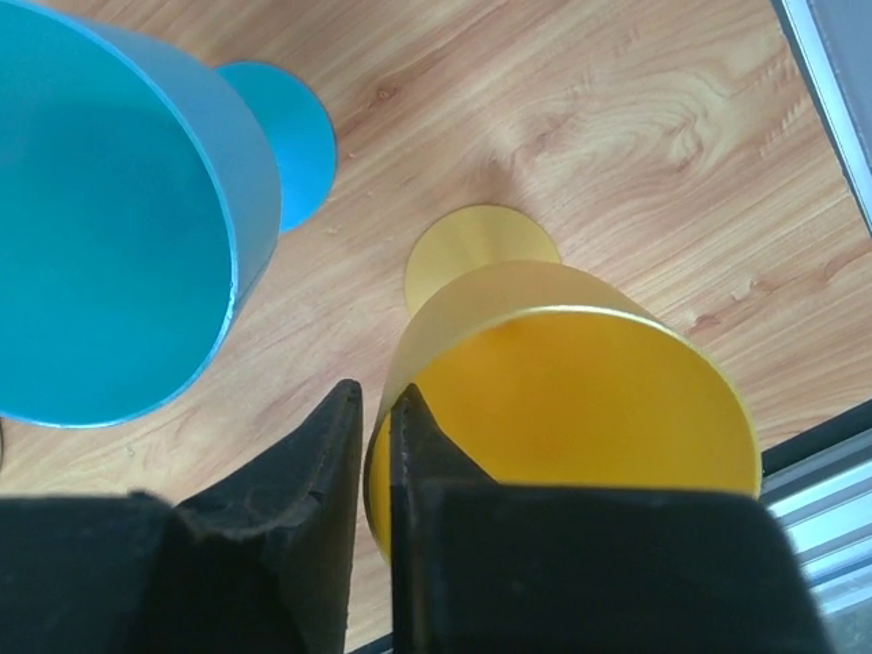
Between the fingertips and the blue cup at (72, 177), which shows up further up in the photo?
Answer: the blue cup at (72, 177)
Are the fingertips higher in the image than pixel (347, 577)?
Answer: yes
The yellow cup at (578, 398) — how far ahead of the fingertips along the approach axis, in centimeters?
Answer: roughly 1.5 cm
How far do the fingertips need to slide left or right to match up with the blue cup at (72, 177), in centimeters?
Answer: left 8.5 cm
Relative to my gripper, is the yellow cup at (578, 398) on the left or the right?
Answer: right
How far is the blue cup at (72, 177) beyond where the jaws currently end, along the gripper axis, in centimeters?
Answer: roughly 5.6 cm
